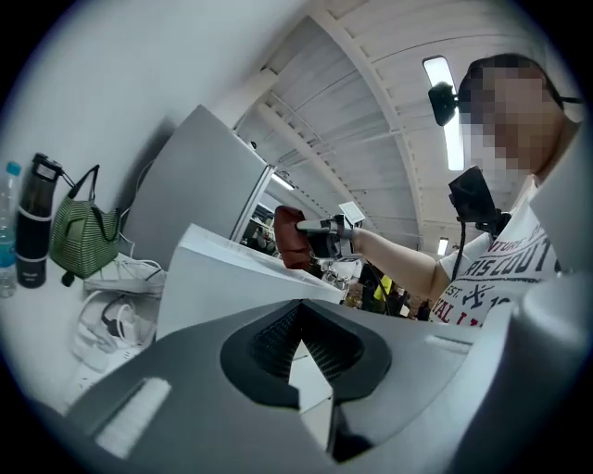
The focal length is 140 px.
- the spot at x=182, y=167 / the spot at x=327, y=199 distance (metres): 3.86
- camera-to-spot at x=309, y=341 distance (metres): 0.09
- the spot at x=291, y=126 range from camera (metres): 2.03
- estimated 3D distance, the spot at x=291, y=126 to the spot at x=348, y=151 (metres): 1.07
